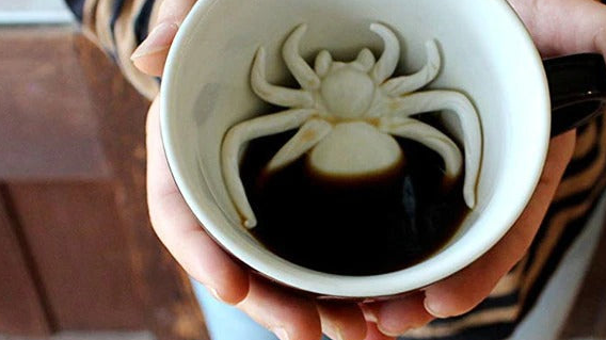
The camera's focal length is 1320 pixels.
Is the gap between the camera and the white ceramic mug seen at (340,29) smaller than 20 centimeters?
Nope
